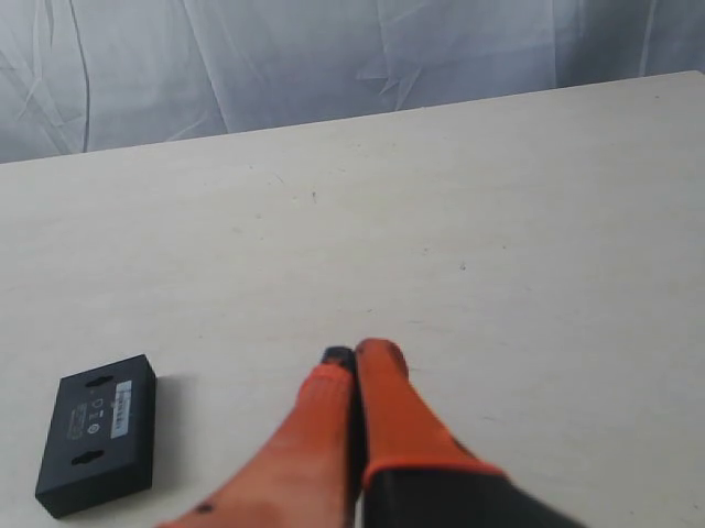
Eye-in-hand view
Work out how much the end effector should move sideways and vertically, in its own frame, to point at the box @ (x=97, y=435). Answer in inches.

left by 5.5; down by 5.2

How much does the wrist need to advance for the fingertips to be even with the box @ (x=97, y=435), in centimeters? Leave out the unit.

14.5

